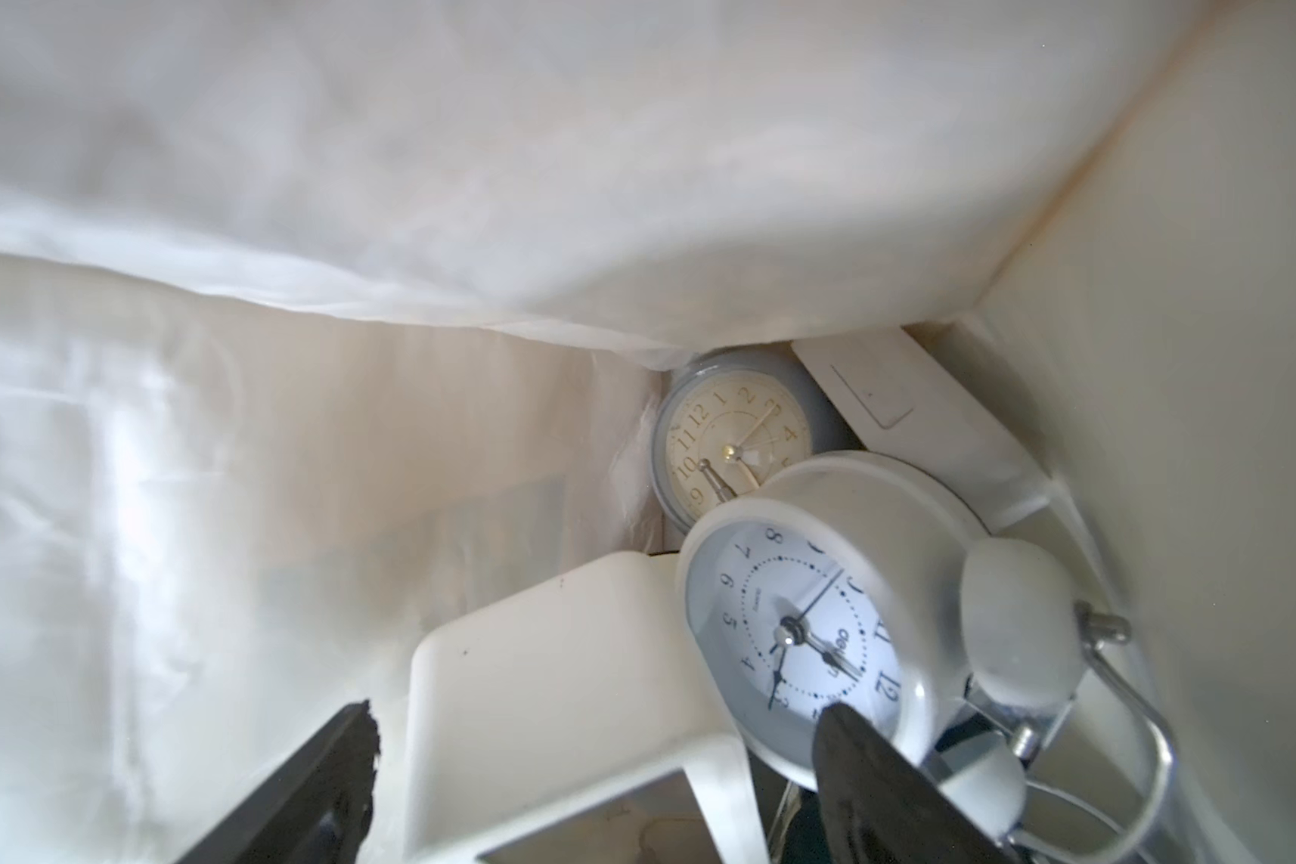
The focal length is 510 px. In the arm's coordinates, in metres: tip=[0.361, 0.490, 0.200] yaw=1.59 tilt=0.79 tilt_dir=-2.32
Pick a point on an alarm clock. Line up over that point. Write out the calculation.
Alarm clock: at (804, 621)
Spot straight below the gripper: (741, 635)
Offset right in the image ~ 0.019 m
Offset up in the image ~ 0.008 m
Image right, in the arm's axes = (cos(yaw), sin(yaw)) = (cos(1.59), sin(1.59)) = (-0.019, 1.000)
Image up, in the arm's axes = (-sin(yaw), cos(yaw)) = (-1.000, -0.019)
Move = offset right * image right + offset up * image up = 0.019 * (-0.019, 1.000) + 0.008 * (-1.000, -0.019) = (-0.008, 0.019) m
New position = tip + move = (0.361, 0.490) + (-0.008, 0.019) = (0.353, 0.509) m
Distance to move = sqrt((-0.008)**2 + 0.019**2) = 0.021 m
Lined up before moving (within 0.02 m)? 0.021 >= 0.02, so no
